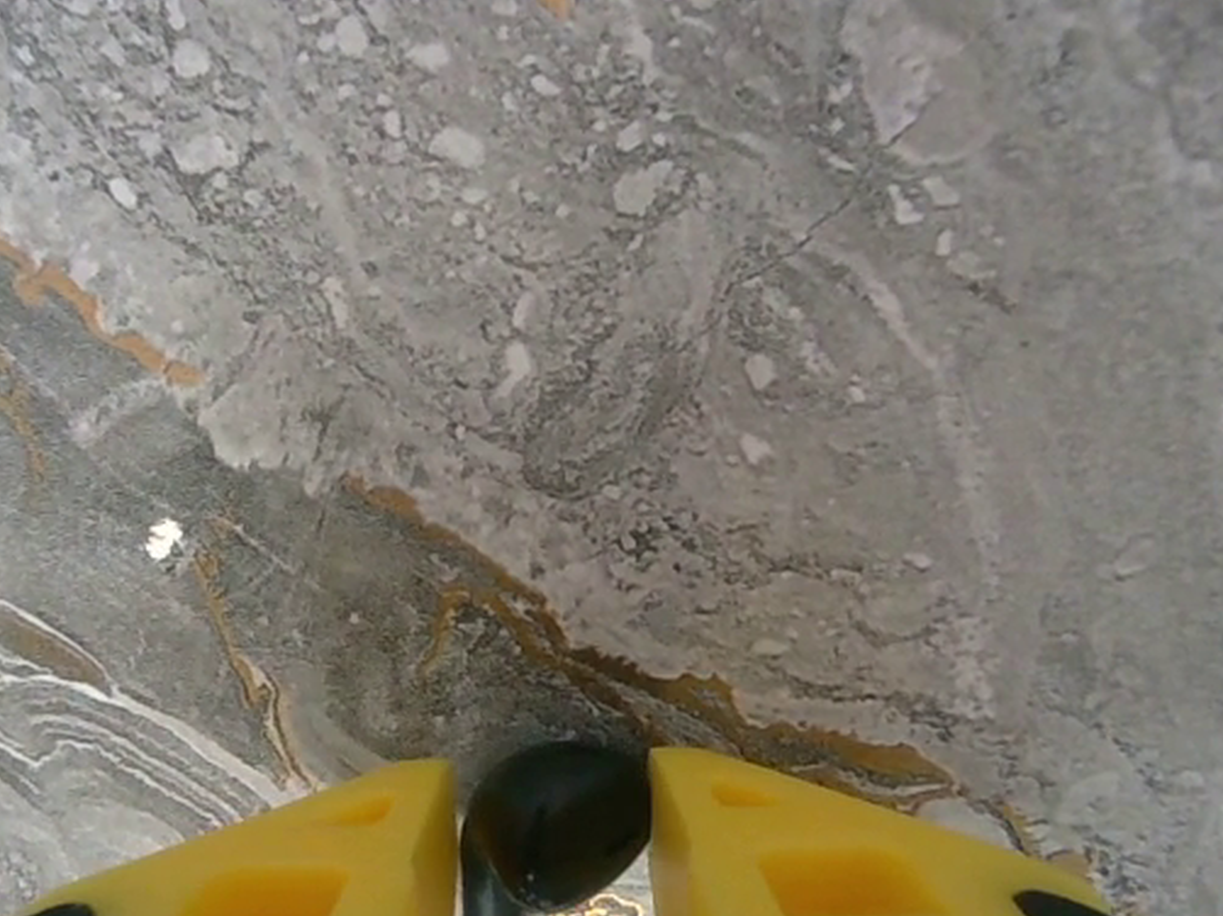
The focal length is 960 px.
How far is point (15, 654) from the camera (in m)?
0.10
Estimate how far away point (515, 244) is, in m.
0.08
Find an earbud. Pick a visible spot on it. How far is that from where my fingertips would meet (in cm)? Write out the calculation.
Where the fingertips would meet: at (549, 797), depth ~ 9.3 cm
Earbud: at (561, 814), depth ~ 8.4 cm
Ahead = object depth - fingertip depth = 8.4 - 9.3 = -0.9 cm
Right of the fingertips ~ 0.1 cm
Down from the fingertips ~ -0.2 cm
Straight-line distance = sqrt(ahead**2 + right**2 + down**2) = sqrt((-0.9)**2 + 0.1**2 + (-0.2)**2) = 0.9 cm
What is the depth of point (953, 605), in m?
0.08
